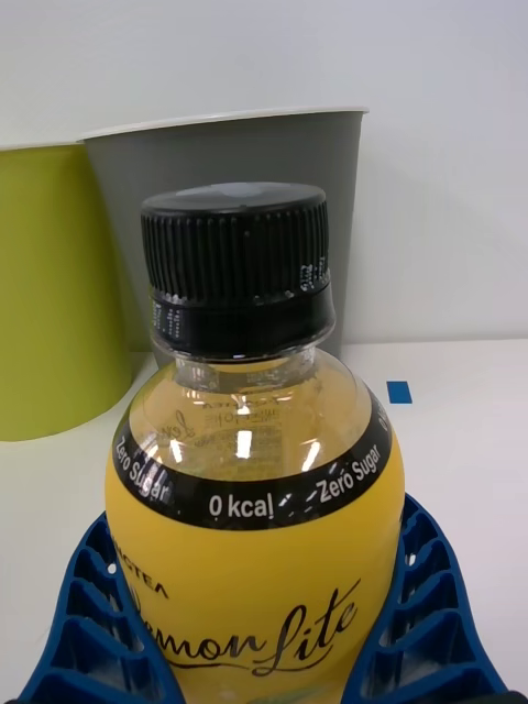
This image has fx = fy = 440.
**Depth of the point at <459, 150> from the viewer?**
15.4 inches

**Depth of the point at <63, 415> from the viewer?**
14.8 inches

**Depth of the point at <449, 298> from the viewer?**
18.0 inches

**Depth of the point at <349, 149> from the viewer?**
10.8 inches

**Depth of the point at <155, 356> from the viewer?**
19.0 inches

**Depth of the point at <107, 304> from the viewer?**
15.0 inches

